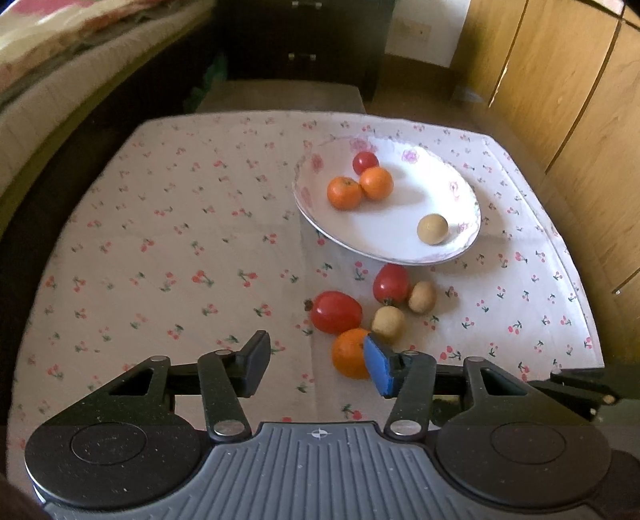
Operator: Point (x=165, y=221): more than 5.8 inches from the lens or not? Yes or no?
Robot: yes
Operator: Distance of point (x=345, y=217) from the lens? Tell me briefly.
Robot: Close to 10.7 inches.
Operator: What is the distance between the camera and point (x=240, y=93)? Answer in a sentence.
Robot: I'd say 17.3 inches.
Operator: how far away is point (x=301, y=146) from the camera in this shot
Answer in a sentence.
Robot: That's 13.5 inches.
Operator: Point (x=460, y=52) vs point (x=86, y=245): how much deeper into the scene is the first? Answer in a sentence.
Robot: It's 30.8 inches farther away.
Operator: Give me the range from the camera to point (x=100, y=73). Answer in a sentence.
Robot: It's about 10.0 inches away.
